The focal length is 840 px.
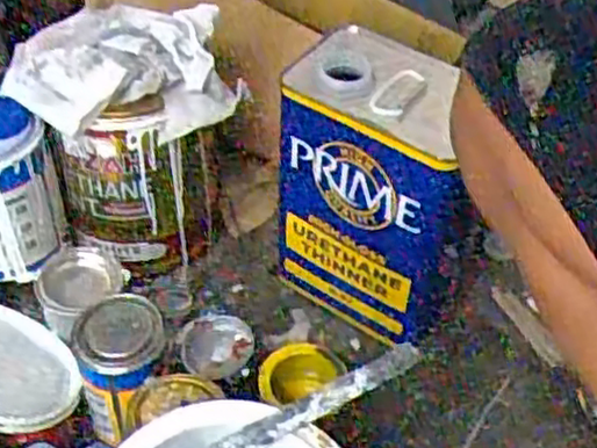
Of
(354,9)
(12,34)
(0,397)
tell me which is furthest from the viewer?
(12,34)

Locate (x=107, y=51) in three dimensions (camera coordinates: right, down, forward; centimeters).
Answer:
(-15.9, -14.4, 69.9)

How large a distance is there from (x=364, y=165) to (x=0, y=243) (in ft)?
1.02

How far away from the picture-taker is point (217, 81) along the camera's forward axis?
2.354 ft

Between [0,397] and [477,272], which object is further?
[477,272]

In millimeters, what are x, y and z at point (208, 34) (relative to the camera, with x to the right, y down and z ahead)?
(-82, -173, 764)

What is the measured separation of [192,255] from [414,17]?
0.31 meters

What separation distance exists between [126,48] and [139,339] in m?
0.24

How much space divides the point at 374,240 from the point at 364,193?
48 mm

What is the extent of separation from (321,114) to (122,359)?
9.50 inches

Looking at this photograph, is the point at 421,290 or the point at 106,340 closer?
the point at 106,340

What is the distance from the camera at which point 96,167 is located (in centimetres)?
72.1

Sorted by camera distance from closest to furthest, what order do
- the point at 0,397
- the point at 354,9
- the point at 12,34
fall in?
the point at 0,397
the point at 354,9
the point at 12,34

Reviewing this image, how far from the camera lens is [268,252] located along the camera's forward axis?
837 mm

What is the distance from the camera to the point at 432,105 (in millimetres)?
646

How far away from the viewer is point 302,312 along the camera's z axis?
2.700ft

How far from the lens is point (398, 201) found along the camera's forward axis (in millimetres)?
663

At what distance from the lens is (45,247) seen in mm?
730

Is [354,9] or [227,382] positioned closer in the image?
[227,382]

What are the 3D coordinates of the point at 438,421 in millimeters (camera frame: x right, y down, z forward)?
(120, 171, 733)

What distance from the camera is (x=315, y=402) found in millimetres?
522

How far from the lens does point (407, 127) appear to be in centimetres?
63.6

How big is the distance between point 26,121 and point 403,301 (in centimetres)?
35.1
